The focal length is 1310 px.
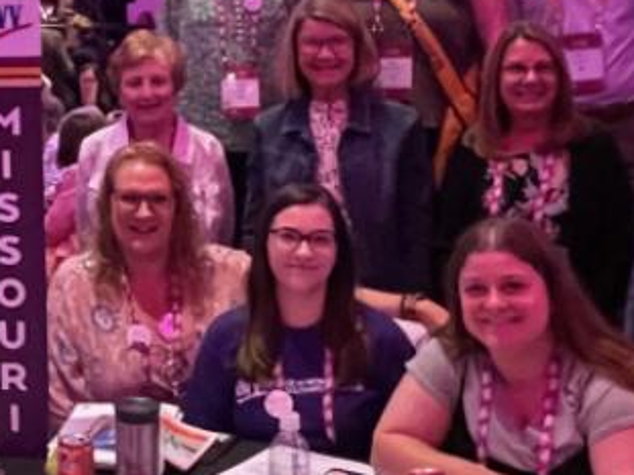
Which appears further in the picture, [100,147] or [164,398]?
[100,147]

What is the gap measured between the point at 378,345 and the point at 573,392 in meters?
0.53

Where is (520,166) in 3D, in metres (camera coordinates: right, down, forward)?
(0.47, -0.17, 3.13)

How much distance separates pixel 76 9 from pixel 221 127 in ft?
16.1

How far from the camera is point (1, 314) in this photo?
2.17 metres

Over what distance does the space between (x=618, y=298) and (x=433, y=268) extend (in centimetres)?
46

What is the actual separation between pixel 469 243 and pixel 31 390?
32.7 inches

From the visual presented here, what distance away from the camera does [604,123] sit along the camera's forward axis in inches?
138

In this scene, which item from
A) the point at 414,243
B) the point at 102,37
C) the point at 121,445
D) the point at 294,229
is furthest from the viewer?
the point at 102,37

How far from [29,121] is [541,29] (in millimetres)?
1446

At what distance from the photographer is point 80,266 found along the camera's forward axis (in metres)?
3.08

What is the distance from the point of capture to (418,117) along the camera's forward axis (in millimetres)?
3433

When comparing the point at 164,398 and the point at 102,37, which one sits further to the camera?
the point at 102,37

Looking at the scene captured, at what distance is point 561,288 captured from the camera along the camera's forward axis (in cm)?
240

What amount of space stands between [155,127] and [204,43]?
41 centimetres

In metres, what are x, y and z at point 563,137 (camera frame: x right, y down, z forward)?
(0.57, -0.23, 3.12)

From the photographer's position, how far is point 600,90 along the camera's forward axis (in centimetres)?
349

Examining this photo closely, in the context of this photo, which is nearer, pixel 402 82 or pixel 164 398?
pixel 164 398

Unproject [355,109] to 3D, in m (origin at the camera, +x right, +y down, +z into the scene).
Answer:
(0.10, -0.33, 3.39)

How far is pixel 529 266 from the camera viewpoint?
2.36 metres

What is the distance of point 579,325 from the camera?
7.85 ft

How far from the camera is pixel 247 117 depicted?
3.78 m

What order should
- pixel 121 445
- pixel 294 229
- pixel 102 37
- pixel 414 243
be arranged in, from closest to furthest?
pixel 121 445
pixel 294 229
pixel 414 243
pixel 102 37
